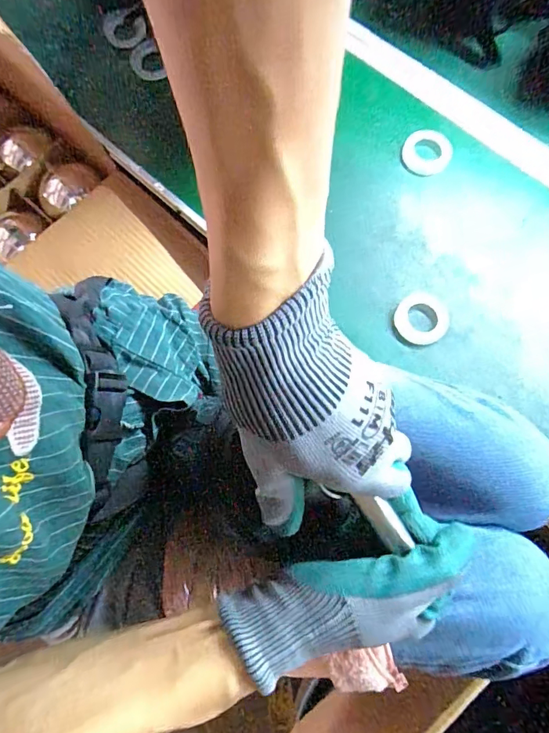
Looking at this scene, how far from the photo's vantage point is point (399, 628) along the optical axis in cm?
25.8

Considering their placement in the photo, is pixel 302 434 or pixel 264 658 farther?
pixel 264 658

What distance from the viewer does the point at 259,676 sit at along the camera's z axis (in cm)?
24.7

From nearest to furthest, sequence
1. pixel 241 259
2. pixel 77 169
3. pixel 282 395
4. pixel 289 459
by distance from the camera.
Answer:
pixel 241 259 < pixel 282 395 < pixel 289 459 < pixel 77 169

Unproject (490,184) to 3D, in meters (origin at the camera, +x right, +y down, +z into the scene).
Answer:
(0.278, -0.234, 0.568)

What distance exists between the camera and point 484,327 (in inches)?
20.15

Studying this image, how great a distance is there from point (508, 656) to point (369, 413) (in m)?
0.242

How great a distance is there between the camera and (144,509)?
1.218ft

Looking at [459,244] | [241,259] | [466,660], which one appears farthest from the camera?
[459,244]

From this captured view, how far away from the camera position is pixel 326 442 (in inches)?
8.41

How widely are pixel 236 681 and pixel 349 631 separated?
0.230 feet

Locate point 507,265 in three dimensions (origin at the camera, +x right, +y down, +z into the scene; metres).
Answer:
(0.284, -0.123, 0.537)

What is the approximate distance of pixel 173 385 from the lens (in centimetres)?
37.8

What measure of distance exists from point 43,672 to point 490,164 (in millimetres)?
694

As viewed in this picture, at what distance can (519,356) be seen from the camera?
0.501 metres

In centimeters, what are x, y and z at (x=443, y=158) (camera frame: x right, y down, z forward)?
(22.0, -27.0, 57.3)

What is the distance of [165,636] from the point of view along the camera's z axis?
272 mm

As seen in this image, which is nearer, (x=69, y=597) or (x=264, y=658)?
(x=264, y=658)

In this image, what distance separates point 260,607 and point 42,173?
675 mm

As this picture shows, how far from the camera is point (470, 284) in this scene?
0.529 meters

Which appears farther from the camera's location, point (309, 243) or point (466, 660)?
point (466, 660)

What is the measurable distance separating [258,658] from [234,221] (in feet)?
0.779

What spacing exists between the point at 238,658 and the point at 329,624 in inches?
2.30
